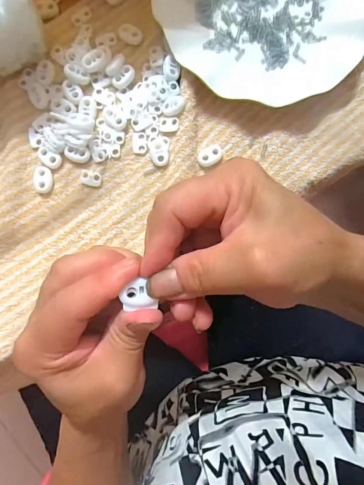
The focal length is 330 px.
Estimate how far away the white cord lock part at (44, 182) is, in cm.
28.2
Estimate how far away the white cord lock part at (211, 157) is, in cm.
28.7
